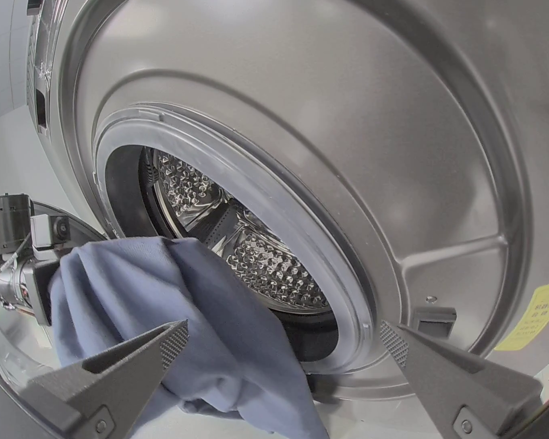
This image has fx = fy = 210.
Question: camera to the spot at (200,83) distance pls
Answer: 7.4 cm

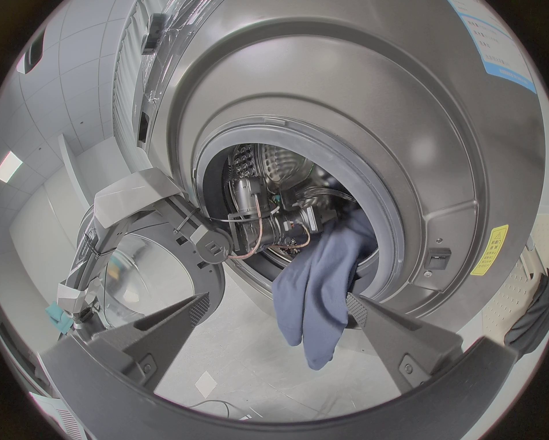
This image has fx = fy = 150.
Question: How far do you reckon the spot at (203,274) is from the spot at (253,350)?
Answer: 41.4 cm

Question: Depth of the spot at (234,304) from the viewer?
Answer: 71.4 cm

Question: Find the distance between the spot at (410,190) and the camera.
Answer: 8.0 cm

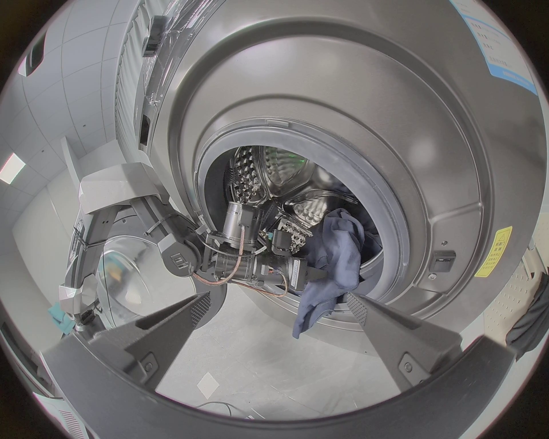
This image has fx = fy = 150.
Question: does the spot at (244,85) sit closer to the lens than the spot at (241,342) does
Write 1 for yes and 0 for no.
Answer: 1

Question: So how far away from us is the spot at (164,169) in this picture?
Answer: 26.0 cm

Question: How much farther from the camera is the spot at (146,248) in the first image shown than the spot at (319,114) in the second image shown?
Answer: 7.1 cm

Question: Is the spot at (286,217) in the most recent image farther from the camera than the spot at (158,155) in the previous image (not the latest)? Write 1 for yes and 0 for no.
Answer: 1

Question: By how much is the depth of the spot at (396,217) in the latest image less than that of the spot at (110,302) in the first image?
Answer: 3.7 cm

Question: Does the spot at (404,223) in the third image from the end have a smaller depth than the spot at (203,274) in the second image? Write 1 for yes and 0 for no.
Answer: 1

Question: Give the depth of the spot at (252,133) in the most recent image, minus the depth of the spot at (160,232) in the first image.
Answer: -19.8 cm

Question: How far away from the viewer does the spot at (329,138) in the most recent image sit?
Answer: 8.7 cm

